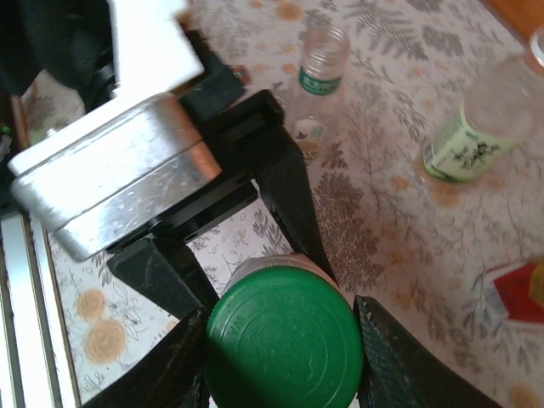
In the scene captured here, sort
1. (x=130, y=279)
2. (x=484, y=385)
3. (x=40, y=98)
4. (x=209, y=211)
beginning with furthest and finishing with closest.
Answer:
(x=40, y=98)
(x=484, y=385)
(x=209, y=211)
(x=130, y=279)

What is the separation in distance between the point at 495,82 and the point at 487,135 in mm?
44

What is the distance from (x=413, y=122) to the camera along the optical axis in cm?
43.7

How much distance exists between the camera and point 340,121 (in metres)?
0.43

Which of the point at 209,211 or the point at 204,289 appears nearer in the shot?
the point at 204,289

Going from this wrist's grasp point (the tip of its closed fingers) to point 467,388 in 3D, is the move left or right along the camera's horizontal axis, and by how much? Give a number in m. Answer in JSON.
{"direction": "right", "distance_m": 0.029}

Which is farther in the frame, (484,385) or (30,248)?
(30,248)

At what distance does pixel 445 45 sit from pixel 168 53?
1.796ft

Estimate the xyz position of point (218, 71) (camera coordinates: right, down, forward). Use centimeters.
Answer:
(-1.4, -3.4, 8.3)

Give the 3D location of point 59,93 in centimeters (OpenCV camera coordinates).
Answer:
(-28.0, -14.8, 42.8)

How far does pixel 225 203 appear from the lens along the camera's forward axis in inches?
7.00

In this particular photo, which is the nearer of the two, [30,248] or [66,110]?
[30,248]

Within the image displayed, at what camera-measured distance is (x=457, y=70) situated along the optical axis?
1.566ft

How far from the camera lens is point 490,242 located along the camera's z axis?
376 mm

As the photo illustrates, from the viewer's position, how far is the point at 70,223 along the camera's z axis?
7.3cm

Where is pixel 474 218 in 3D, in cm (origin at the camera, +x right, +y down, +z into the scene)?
(23.7, 1.3, 38.7)

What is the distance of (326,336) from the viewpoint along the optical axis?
79mm

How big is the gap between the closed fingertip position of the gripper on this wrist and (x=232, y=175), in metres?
0.06

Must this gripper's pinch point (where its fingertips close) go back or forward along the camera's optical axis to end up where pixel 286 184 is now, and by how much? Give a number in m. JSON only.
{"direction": "forward", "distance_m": 0.043}

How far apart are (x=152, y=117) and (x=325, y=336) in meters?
0.06

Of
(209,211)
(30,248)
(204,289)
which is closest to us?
(204,289)

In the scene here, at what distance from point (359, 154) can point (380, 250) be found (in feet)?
0.41

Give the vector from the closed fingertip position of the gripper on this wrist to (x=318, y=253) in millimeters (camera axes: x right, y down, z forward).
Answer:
(17, -12, 46)

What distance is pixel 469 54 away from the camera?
0.49 metres

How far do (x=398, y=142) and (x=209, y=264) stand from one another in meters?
0.28

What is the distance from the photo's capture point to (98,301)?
331 mm
